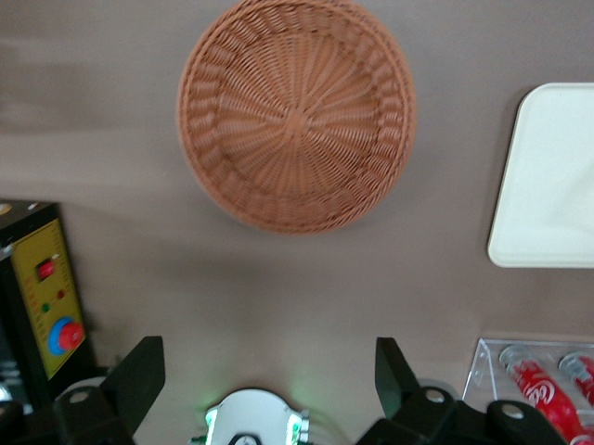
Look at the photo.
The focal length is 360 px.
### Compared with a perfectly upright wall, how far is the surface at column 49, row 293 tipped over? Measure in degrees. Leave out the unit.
2

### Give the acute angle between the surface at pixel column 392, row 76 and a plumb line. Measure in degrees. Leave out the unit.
28

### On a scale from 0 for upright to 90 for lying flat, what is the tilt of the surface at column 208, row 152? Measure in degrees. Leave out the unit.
33

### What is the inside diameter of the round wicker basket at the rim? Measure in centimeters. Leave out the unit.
27

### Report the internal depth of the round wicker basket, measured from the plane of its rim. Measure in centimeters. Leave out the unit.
5

